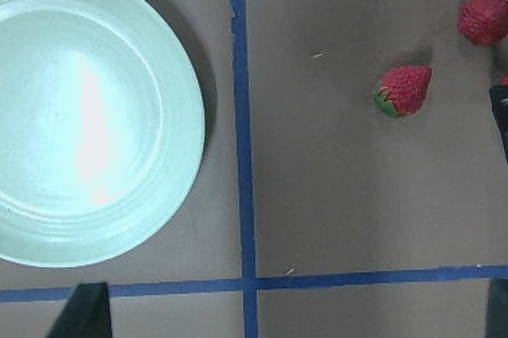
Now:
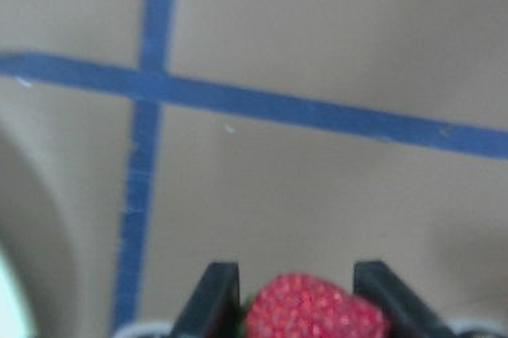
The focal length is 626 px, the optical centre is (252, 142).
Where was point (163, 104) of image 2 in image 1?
out of view
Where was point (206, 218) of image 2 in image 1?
[277, 11]
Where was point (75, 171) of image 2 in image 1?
out of view
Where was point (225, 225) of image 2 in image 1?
[288, 12]
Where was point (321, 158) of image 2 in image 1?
out of view
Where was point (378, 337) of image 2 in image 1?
on the gripper
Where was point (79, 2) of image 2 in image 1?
out of view
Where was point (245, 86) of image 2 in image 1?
out of view
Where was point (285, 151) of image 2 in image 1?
out of view
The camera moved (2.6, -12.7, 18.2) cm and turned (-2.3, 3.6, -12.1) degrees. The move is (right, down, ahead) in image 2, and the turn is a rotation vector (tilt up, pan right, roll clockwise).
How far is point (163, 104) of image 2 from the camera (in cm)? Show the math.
Match in image 1: out of view, so can't triangulate
Depth ≈ 20.9 cm
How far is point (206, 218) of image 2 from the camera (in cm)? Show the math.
Match in image 1: (277, 11)
Lens distortion: small
With the camera's turn undone = (277, 11) rotated by (2.3, -3.6, 12.1) degrees = (268, -11)
Parallax in y = -11 - 218 = -229 px
Pixels from centre = -11 - 142 = -153 px
Depth = (focal length · move down - pixels from centre · move ahead) / parallax = (626 · (-12.7) - (-153) · 18.2) / (-229) = (-7950.2 - (-2784.6)) / (-229) = -5165.6 / (-229) = 22.6 cm
